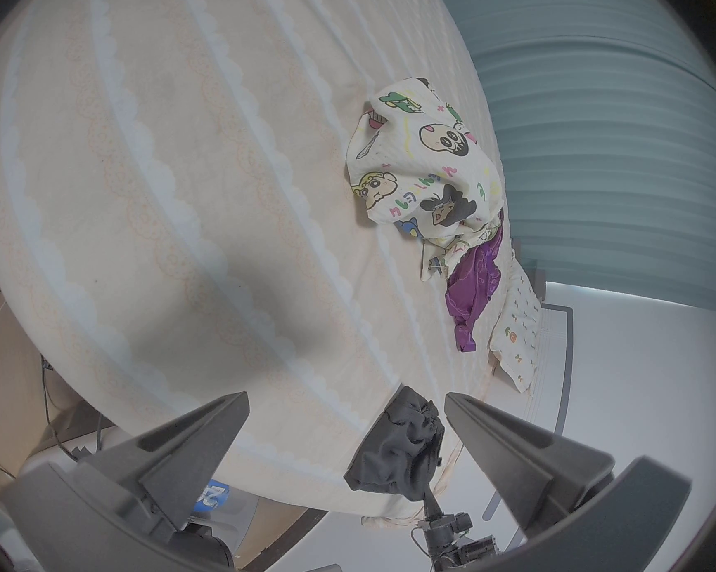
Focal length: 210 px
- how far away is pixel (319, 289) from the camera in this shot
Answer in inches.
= 7.1
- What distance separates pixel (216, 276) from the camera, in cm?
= 11.8
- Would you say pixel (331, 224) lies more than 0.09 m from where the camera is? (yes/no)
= Yes.
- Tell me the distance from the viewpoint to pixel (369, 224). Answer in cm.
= 21.8
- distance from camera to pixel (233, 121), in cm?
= 10.9
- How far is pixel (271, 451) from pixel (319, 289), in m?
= 0.156
